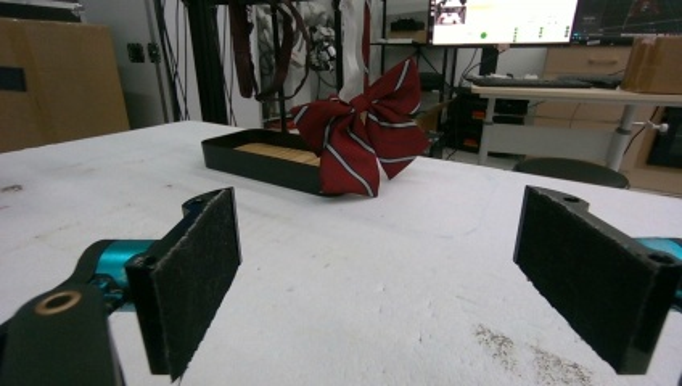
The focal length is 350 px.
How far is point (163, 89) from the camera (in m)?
2.090
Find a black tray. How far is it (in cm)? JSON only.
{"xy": [285, 172], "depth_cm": 35.7}
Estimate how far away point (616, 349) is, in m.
0.070
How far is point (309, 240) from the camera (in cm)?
26.4
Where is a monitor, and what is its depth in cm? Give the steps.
Location: (472, 23)
Endpoints: (430, 23), (571, 23)
Apparent size = 571 - 430 = 141 px
Actual size ≈ 57.9 cm
Depth = focal length * actual size / apparent size = 350 * 57.9 / 141 = 143.7 cm
